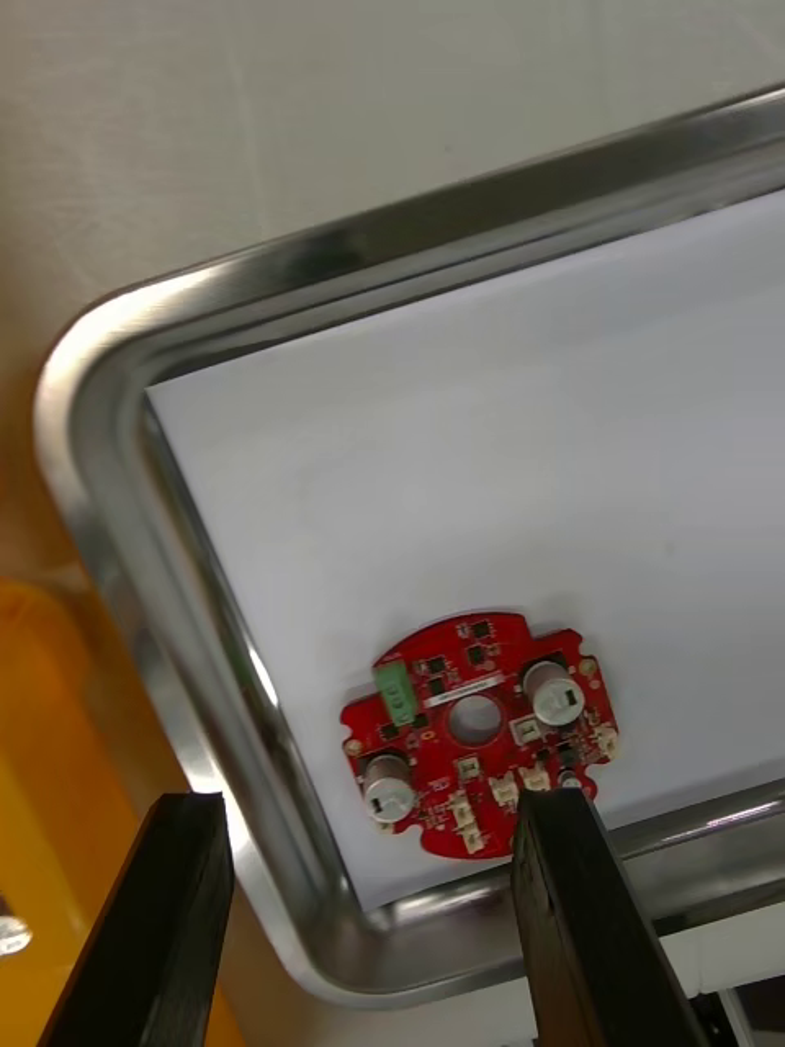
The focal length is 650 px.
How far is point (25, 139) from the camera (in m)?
0.16
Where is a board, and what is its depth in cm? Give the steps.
Location: (442, 671)
Edges: (368, 805), (594, 656)
Size in the image = sqrt((594 - 368)^2 + (805 - 656)^2) = 271 px
Actual size: about 9.0 cm
Depth = focal length * actual size / size in the image = 650 * 9.0 / 271 = 21.6 cm
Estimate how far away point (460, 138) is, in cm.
17.0
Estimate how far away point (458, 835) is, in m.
0.23
